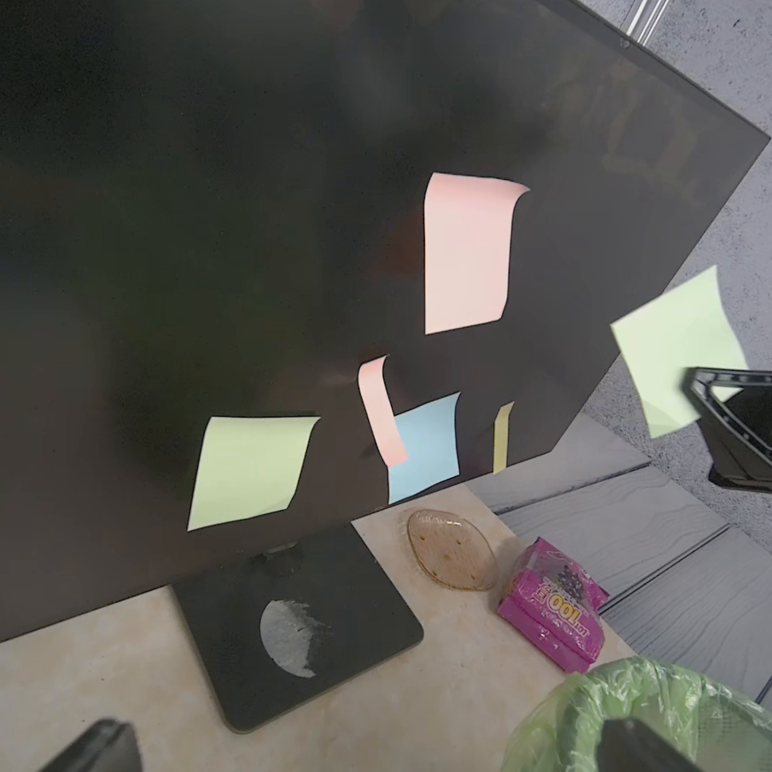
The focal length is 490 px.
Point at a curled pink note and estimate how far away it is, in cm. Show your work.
Position in the image: (371, 371)
Endpoints: (370, 362), (393, 466)
Apparent size = √((393 − 370)² + (466 − 362)²) = 107 px
True size ≈ 7.6 cm
Distance from the camera = focal length × true size ÷ apparent size = 490 × 7.6 ÷ 107 = 34.8 cm
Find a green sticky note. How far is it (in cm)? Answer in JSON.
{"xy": [255, 450], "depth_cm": 30.8}
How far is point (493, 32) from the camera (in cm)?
21.6
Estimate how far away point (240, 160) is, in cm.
19.2
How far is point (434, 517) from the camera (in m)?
0.74
